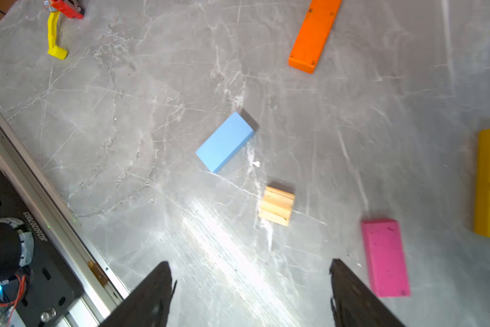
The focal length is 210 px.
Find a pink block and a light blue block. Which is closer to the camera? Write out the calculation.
Pink block: at (382, 240), depth ≈ 18.5 cm
Light blue block: at (234, 132), depth ≈ 21.3 cm
Comparison: 18.5 < 21.3
Closer to the camera: pink block
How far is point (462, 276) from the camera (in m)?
0.187
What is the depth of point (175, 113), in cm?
24.0
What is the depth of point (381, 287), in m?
0.182
